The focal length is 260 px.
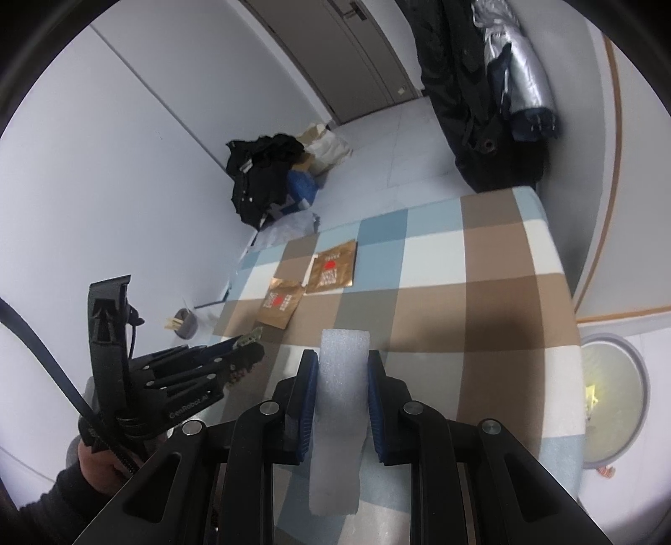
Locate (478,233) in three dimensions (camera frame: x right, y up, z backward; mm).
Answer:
(129, 53, -215)

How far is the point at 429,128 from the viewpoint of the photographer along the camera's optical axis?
49.49 inches

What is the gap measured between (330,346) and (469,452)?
74mm

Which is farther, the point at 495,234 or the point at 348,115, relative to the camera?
the point at 348,115

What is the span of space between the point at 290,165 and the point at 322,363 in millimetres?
1258

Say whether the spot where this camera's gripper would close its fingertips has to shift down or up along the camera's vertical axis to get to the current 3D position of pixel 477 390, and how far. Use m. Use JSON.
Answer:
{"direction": "down", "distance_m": 0.032}

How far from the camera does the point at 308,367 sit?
103 mm

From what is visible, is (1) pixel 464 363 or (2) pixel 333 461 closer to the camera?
(2) pixel 333 461

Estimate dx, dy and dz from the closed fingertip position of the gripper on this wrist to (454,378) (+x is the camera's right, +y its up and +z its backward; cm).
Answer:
(7.9, -2.6, -3.5)

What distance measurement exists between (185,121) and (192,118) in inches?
2.01

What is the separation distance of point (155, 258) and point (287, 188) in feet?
2.408

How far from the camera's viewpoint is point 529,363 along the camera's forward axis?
0.136m

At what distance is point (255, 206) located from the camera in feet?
3.343

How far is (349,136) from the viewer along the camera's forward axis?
1768mm

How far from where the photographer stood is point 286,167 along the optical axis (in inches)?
44.59

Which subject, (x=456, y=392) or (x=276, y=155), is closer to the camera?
(x=456, y=392)

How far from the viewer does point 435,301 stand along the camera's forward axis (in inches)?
8.12

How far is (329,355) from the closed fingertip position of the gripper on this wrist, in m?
0.018

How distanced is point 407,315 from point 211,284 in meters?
1.113

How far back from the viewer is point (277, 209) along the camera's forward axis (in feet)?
4.551

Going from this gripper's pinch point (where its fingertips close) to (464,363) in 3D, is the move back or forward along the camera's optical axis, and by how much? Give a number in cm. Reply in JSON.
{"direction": "forward", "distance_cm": 3.7}

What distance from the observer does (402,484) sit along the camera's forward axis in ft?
0.453

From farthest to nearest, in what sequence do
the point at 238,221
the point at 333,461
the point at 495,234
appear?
the point at 238,221, the point at 495,234, the point at 333,461

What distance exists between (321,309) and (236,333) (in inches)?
5.51

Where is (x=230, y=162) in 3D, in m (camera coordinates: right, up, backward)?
(-0.600, 0.687, -1.173)

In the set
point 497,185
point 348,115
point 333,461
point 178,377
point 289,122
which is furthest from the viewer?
point 348,115

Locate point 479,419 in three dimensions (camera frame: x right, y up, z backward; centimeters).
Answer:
(9.0, -8.5, -13.8)
